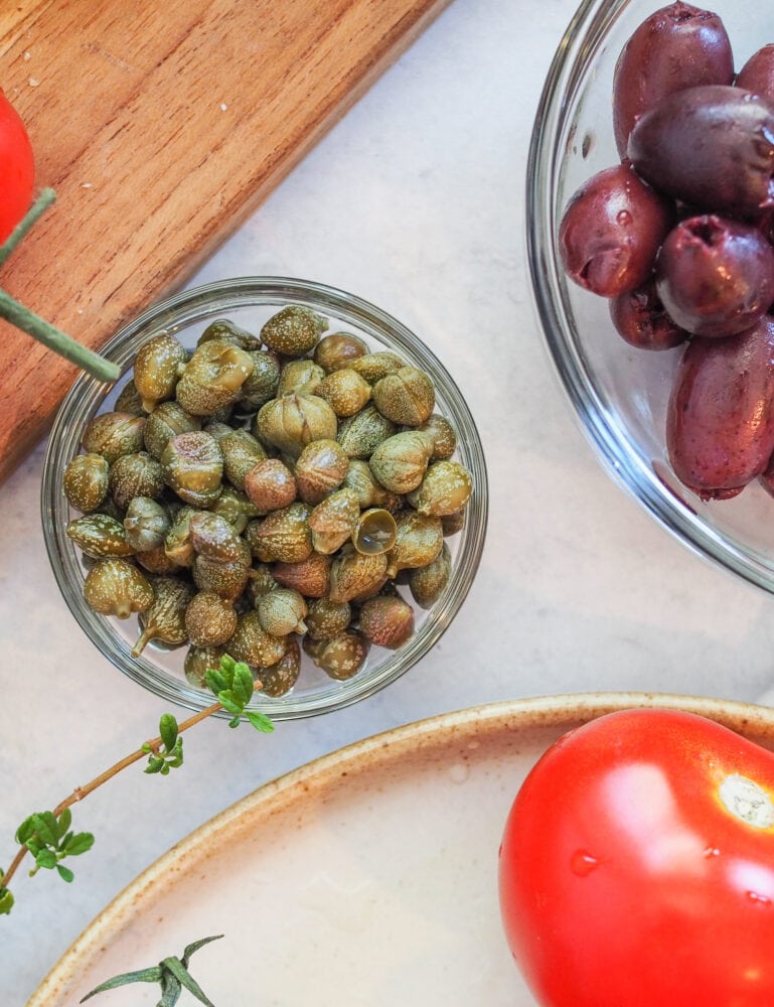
In the real scene, the green caper seen at (x=295, y=422) and the dark purple olive seen at (x=613, y=232) are separated by 0.055 m, point to point.
In the real scene, the glass bowl seen at (x=250, y=316) and the caper seen at (x=158, y=369) are separated by 0.025 m, point to point.
In the real world, the longest dimension of the caper seen at (x=158, y=369) is about 0.013 m.
The width of the green caper seen at (x=295, y=422) is 0.012 m.
